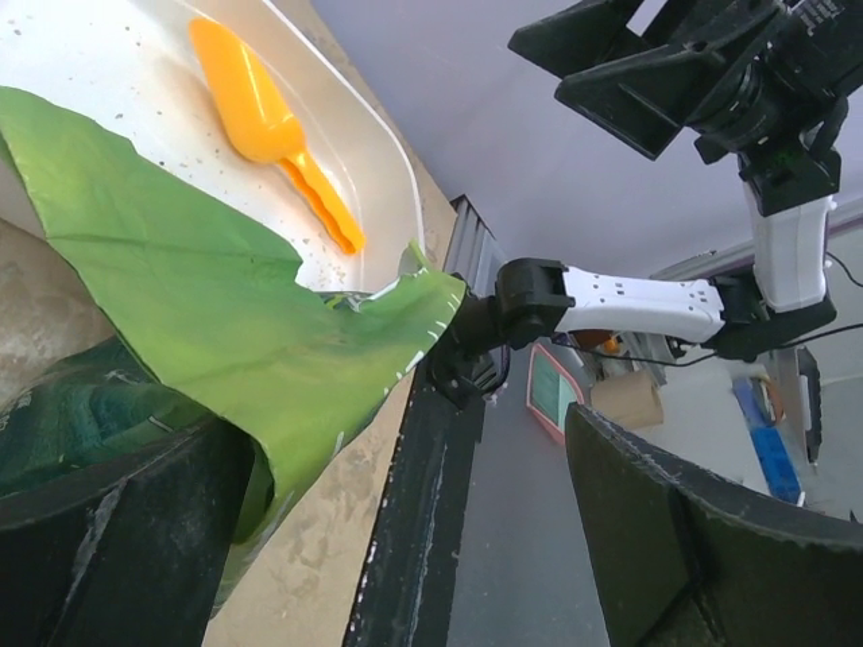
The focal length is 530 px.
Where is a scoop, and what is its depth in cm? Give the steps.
Position in the image: (264, 131)
Edges: (244, 155), (298, 121)
Size in the image = sqrt((298 - 244)^2 + (155 - 121)^2) = 64 px
Physical size ≈ 5.4 cm
Distance from the camera = focal length * physical size / size in the image = 530 * 5.4 / 64 = 44.7 cm
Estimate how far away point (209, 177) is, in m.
0.418
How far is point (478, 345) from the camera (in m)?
0.624
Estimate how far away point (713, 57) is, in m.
0.296
